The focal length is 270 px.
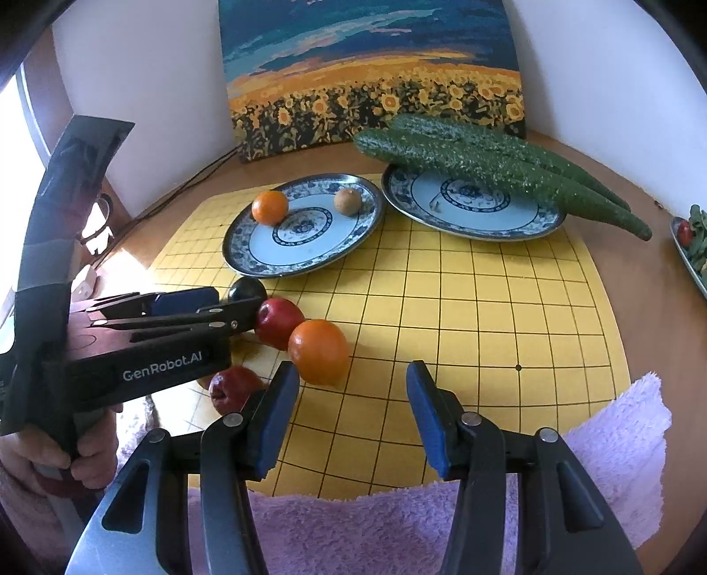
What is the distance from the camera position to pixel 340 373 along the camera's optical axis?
0.133 metres

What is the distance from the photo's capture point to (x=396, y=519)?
8.3 centimetres

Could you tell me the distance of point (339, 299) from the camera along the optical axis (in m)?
0.180

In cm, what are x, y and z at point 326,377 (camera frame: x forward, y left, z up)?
(12.9, 1.4, -3.9)

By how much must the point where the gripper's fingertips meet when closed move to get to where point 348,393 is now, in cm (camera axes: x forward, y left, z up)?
(0.9, 0.4, -1.5)

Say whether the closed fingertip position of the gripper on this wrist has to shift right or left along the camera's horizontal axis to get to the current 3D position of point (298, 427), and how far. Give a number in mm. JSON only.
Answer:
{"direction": "left", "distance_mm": 31}

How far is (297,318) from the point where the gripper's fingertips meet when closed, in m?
0.045

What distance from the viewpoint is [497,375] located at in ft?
0.417

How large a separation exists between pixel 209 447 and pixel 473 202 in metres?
0.247

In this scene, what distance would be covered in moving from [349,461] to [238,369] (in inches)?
2.88

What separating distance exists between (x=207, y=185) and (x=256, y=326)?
0.386m

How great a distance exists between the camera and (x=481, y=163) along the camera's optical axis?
182 mm

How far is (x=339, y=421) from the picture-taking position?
0.425ft

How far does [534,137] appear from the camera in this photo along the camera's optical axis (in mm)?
325

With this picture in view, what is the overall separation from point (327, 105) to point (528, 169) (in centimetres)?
32.6

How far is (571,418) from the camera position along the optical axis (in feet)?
0.326

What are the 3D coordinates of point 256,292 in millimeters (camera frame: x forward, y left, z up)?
(171, 65, 3)

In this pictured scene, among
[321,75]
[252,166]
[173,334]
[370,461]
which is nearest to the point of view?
[173,334]

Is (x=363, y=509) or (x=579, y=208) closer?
(x=363, y=509)

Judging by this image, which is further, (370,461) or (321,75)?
(321,75)

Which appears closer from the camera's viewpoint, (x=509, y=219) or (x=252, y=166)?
(x=509, y=219)

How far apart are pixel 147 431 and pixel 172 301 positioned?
9.4 cm

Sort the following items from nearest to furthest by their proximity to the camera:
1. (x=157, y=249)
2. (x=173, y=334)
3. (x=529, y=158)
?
(x=173, y=334)
(x=529, y=158)
(x=157, y=249)

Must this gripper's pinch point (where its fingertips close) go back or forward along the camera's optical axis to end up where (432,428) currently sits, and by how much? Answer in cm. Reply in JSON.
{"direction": "back", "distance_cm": 5.2}

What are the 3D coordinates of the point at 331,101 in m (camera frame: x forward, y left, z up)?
(0.343, 0.036, 0.304)

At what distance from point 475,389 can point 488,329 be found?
0.038 m

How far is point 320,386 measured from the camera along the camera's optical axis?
0.144m
